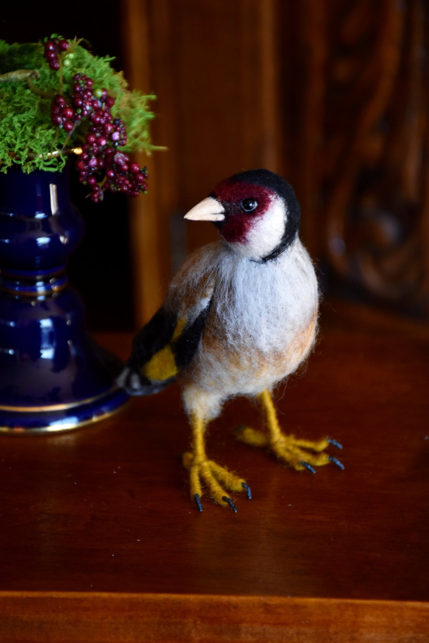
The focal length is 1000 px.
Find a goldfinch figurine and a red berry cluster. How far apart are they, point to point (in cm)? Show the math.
Goldfinch figurine: at (236, 324), depth ≈ 38.6 cm
Red berry cluster: at (98, 141), depth ≈ 39.5 cm
Difference in the image plane ≈ 9.0 cm
Depth difference = 39.5 - 38.6 = 0.9 cm
Distance = √(difference in the image plane² + depth difference²) = √(9.0² + 0.9²) = 9.0 cm
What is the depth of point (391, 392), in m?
0.497
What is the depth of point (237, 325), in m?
0.386
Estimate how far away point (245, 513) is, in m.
0.399
